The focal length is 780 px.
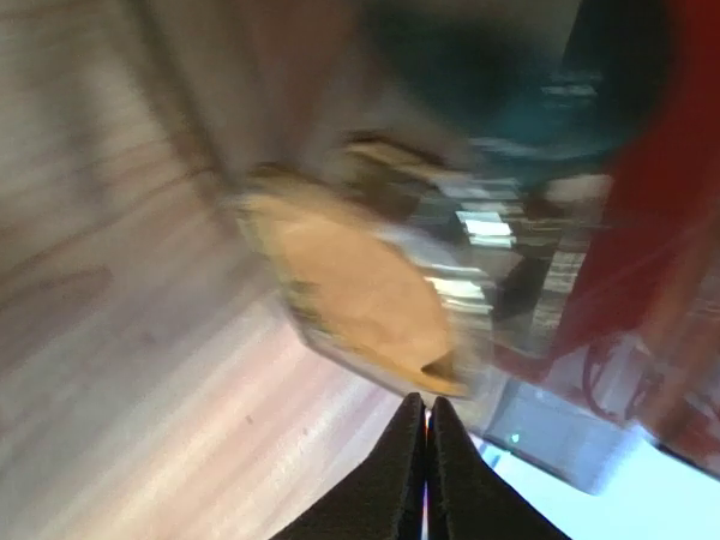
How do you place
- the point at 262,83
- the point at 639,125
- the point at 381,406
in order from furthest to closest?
1. the point at 381,406
2. the point at 262,83
3. the point at 639,125

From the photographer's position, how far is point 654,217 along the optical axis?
0.092m

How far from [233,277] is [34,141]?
5.7 cm

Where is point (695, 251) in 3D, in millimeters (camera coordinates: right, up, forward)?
(42, 2, 93)

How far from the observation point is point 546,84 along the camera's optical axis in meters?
0.084

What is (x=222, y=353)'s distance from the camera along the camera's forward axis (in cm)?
15.2

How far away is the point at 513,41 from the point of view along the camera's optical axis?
0.082 m

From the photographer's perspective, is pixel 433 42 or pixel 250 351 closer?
pixel 433 42

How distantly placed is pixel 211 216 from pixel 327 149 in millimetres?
28

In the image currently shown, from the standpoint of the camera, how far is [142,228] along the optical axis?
0.374 ft

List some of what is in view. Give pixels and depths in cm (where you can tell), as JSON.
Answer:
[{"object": "gold-rimmed compact", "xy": [361, 286]}, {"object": "dark-green disc", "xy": [514, 42], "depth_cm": 8.2}]

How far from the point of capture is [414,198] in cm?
10.8

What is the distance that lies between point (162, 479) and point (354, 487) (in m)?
0.068

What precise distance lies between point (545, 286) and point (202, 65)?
0.184 ft

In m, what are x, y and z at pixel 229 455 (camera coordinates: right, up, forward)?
(-0.029, -0.042, 0.176)

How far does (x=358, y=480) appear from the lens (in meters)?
0.098

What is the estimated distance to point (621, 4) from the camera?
73 millimetres

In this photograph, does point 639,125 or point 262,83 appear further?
point 262,83
